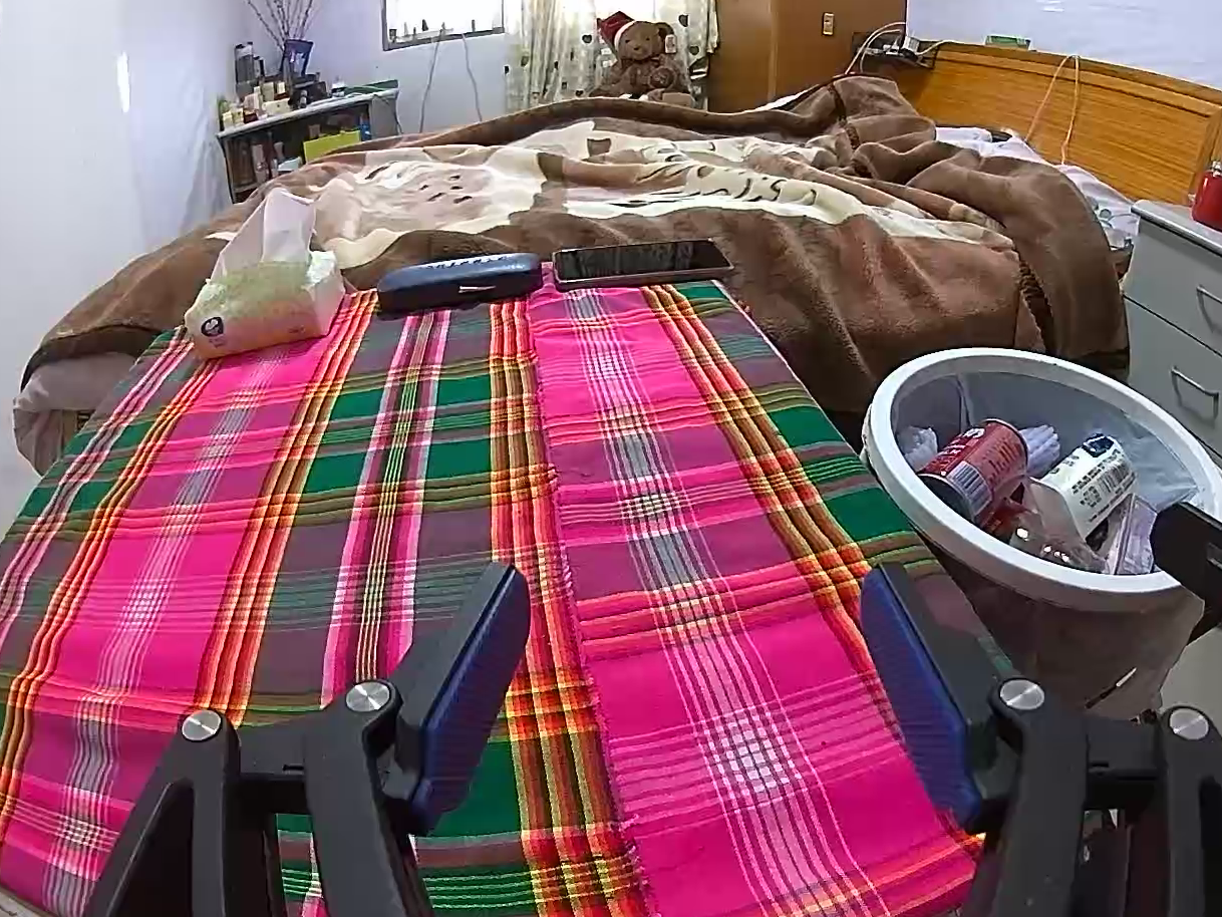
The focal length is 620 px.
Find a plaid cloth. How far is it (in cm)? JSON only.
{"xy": [307, 511], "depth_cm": 27.2}
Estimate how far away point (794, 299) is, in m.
0.750
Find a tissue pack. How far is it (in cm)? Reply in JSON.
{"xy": [267, 300], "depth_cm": 40.8}
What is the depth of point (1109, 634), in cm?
23.6
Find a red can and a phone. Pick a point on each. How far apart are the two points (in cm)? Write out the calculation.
Red can: at (974, 466), depth: about 32.1 cm
Phone: at (643, 262), depth: about 54.2 cm
Offset in the image plane: about 26.2 cm
Depth offset = 54.2 - 32.1 = 22.1 cm
Distance = sqrt(offset in the image plane^2 + depth offset^2) = sqrt(26.2^2 + 22.1^2) = 34.3 cm
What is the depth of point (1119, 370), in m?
0.861
